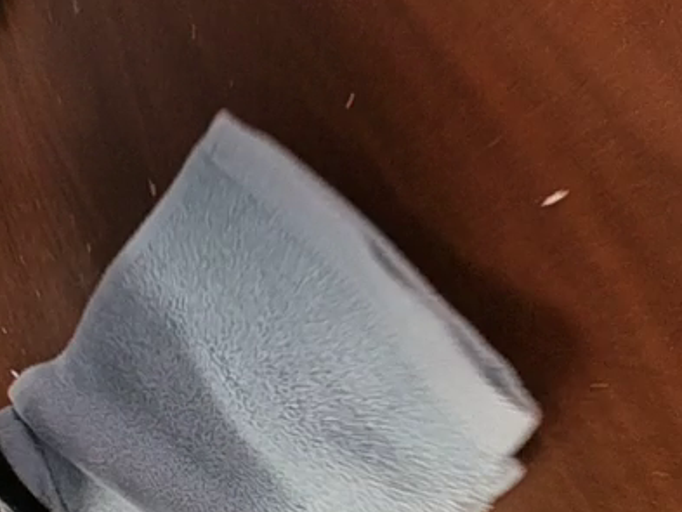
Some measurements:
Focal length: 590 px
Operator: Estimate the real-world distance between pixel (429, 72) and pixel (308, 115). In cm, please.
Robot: Estimated: 4.8 cm.
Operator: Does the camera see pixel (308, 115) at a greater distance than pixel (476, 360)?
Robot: Yes.
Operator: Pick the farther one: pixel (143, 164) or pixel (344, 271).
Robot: The farther one is pixel (143, 164).
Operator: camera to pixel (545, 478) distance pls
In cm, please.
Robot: Depth: 17.5 cm.
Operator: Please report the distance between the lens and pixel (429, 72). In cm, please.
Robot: Approximately 19.7 cm.
